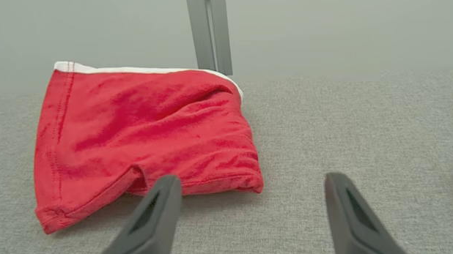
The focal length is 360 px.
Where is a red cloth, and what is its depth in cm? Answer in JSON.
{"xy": [139, 123], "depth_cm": 30.0}
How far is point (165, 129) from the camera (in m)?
0.287
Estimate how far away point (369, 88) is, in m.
0.399
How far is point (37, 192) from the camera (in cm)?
25.2
